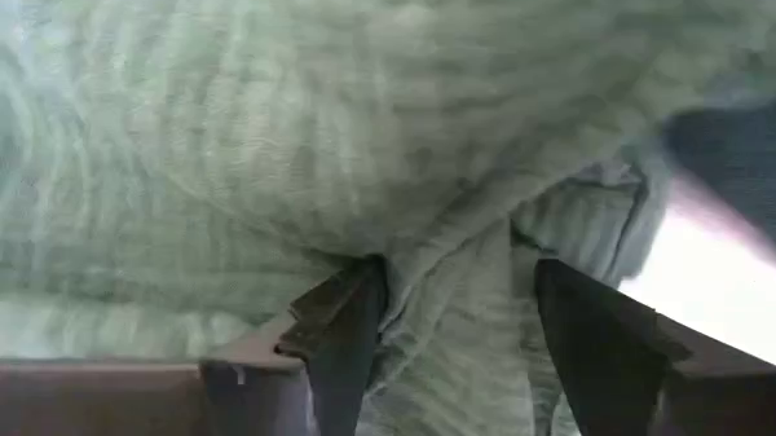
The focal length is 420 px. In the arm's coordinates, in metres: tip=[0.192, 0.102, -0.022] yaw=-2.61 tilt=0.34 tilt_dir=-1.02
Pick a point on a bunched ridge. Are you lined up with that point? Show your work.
Bunched ridge: at (435, 243)
Where the gripper would land: (454, 276)
Gap right in the image: about -0.005 m
Gap up in the image: about 0.009 m
Image right, in the arm's axes = (cos(yaw), sin(yaw)) = (cos(-2.61), sin(-2.61)) = (-0.862, -0.507)
Image up, in the arm's axes = (-sin(yaw), cos(yaw)) = (0.507, -0.862)
Move = gap right * image right + gap up * image up = -0.005 * (-0.862, -0.507) + 0.009 * (0.507, -0.862) = (0.009, -0.005) m
Target = tip + move = (0.192, 0.102) + (0.009, -0.005) = (0.201, 0.097) m
Distance to move = sqrt(0.009^2 + (-0.005)^2) = 0.010 m
Lined up (within 0.02 m)? 0.010 < 0.02, so yes
